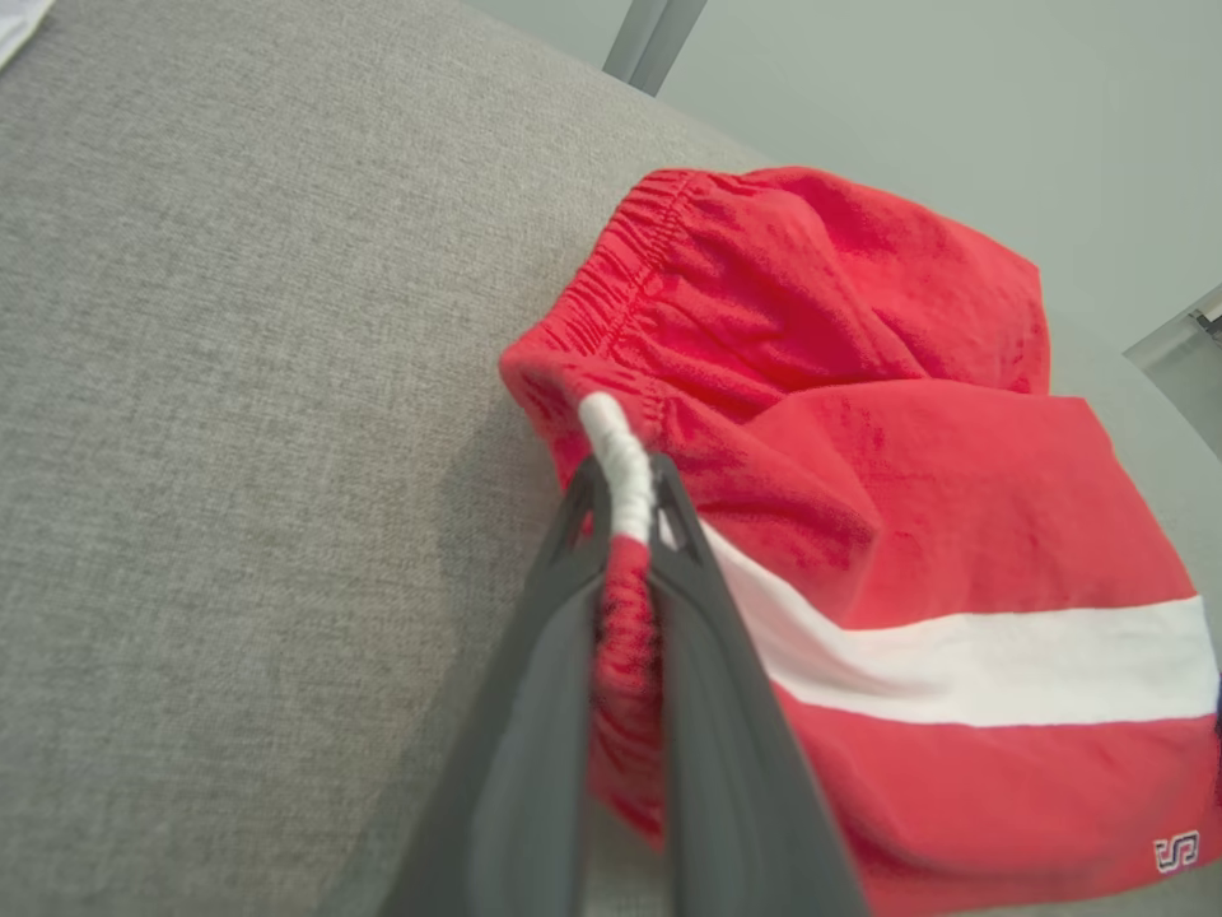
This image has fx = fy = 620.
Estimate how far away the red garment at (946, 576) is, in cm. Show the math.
Real span ≈ 24.9 cm
Edges: (653, 175), (1163, 874)
Span in pixels = √((1163 − 653)² + (874 − 175)²) = 865 px
Depth = focal length × real span / span in pixels = 620 × 24.9 / 865 = 17.8 cm
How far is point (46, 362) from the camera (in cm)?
11.4
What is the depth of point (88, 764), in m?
0.090
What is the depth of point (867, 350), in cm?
17.0
